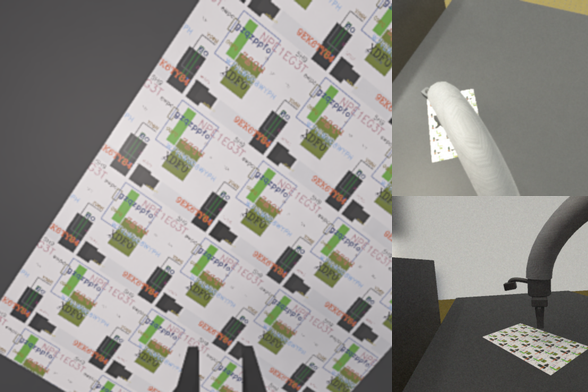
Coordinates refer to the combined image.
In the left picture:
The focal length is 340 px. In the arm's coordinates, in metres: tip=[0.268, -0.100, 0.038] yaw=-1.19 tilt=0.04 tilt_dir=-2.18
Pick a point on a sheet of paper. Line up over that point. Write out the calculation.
Sheet of paper: pixel (274, 206)
Spot straight below the gripper: (217, 295)
Error right in the picture ≈ 0.033 m
Error up in the picture ≈ 0.053 m
Picture right, in the arm's axes = (cos(yaw), sin(yaw)) = (cos(-1.19), sin(-1.19)) = (0.372, -0.928)
Picture up, in the arm's axes = (-sin(yaw), cos(yaw)) = (0.928, 0.372)
Move = error right × picture right + error up × picture up = 0.033 × (0.372, -0.928) + 0.053 × (0.928, 0.372) = (0.061, -0.011) m
Goal = tip + move = (0.268, -0.100) + (0.061, -0.011) = (0.329, -0.111) m
Distance to move = √(0.061² + (-0.011)²) = 0.062 m
Lined up already (within 0.02 m)? 0.062 ≥ 0.02, so no
